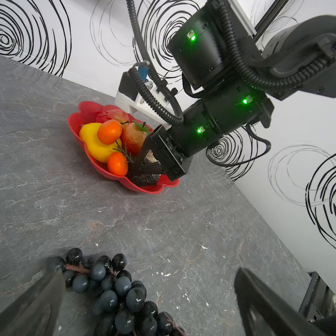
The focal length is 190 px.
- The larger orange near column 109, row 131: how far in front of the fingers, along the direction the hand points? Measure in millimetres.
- 247 millimetres
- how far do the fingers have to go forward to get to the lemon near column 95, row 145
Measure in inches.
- 10.0 inches
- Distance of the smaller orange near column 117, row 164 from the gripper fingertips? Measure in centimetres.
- 23.9 centimetres
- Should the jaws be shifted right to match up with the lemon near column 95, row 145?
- no
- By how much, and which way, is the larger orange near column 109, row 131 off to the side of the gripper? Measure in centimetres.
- 6.3 centimetres to the left
